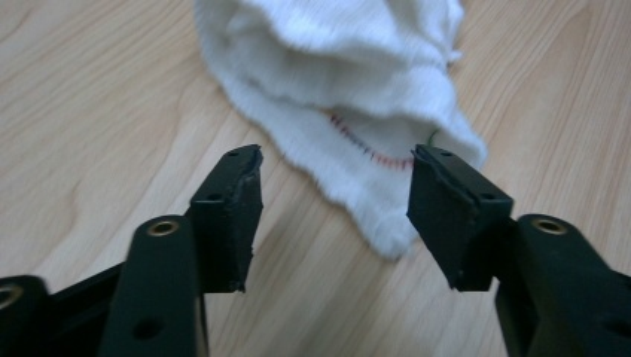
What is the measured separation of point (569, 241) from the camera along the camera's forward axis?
0.209ft

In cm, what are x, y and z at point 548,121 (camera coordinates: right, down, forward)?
(10.7, -2.6, 14.7)

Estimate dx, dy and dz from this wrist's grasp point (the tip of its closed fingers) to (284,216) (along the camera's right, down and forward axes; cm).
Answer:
(-1.6, 1.8, 1.1)

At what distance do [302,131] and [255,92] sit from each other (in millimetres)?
29

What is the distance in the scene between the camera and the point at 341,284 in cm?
11.0

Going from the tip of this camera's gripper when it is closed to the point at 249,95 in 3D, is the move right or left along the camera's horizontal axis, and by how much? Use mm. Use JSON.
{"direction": "left", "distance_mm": 34}

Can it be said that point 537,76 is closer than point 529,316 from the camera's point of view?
No

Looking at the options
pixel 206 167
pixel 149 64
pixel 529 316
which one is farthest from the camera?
pixel 149 64

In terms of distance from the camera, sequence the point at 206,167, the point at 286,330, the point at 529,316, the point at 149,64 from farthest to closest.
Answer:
1. the point at 149,64
2. the point at 206,167
3. the point at 286,330
4. the point at 529,316

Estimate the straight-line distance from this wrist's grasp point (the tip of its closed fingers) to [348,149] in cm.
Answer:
2.7

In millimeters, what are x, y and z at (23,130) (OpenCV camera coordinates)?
(-118, -20, 129)

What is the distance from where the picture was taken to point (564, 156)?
0.139 metres

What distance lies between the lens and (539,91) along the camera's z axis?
6.10 inches

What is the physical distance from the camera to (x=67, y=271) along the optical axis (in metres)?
0.106

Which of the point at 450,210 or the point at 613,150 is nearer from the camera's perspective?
the point at 450,210

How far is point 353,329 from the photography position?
0.104 metres

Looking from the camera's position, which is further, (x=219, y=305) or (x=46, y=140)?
(x=46, y=140)

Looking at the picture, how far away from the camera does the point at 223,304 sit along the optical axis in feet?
0.343

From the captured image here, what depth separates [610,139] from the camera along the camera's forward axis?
0.474 ft

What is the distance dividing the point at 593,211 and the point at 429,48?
0.304ft

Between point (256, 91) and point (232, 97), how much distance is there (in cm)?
1.1

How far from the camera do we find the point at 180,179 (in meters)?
0.123

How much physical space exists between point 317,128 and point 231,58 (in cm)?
4.9

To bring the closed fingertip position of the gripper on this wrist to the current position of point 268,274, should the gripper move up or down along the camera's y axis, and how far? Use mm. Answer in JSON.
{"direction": "down", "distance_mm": 37}

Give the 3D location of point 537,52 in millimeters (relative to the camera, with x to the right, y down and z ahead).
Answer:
(116, -66, 167)

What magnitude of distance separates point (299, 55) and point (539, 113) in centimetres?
11.3
